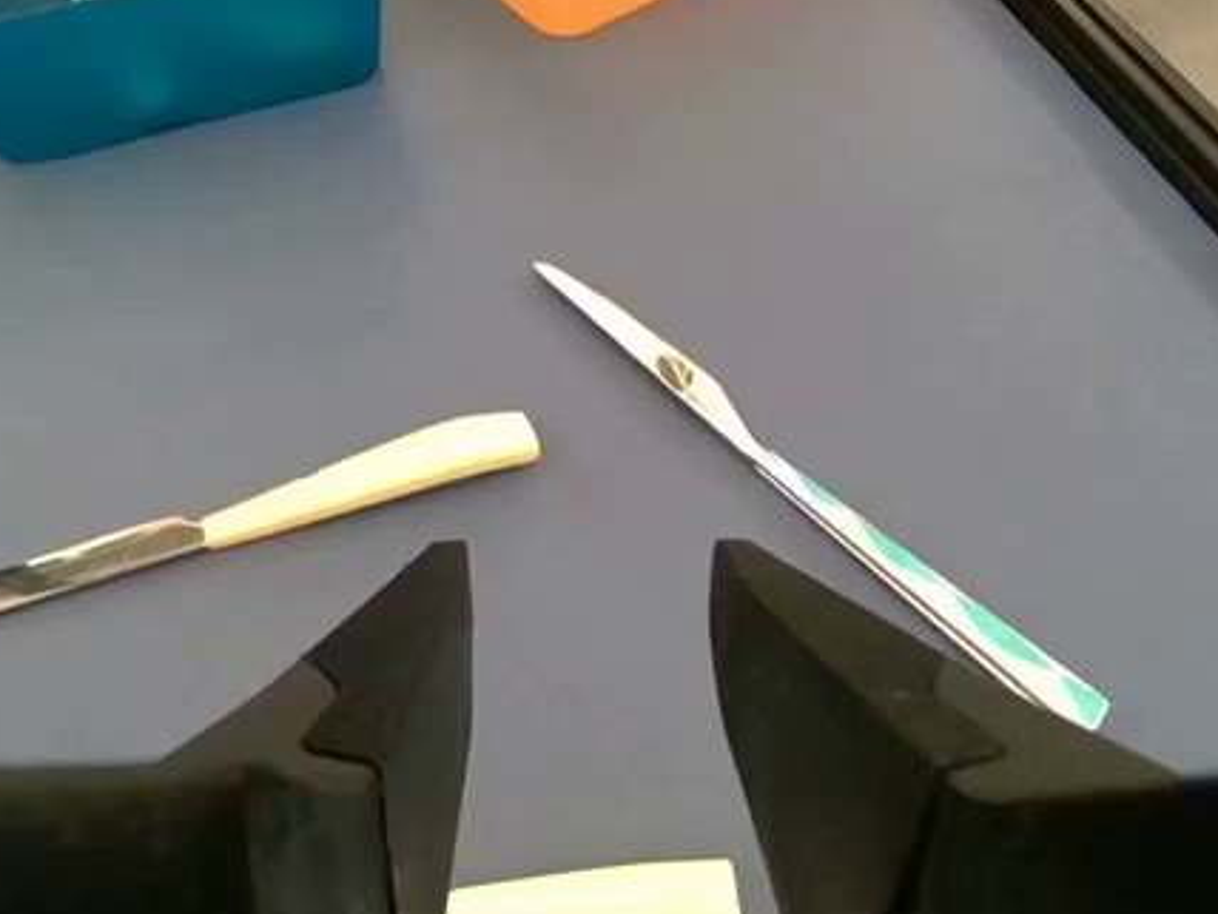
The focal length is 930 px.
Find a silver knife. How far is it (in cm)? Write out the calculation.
Pixel: (977, 630)
Opposite edges: (535, 267), (1097, 726)
Span in the image = sqrt((1097 - 535)^2 + (726 - 267)^2) = 726 px
True span ≈ 23.0 cm
Depth = focal length * true span / span in the image = 930 * 23.0 / 726 = 29.5 cm
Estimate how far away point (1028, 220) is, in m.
0.367
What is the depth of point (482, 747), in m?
0.261
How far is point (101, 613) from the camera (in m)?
0.282
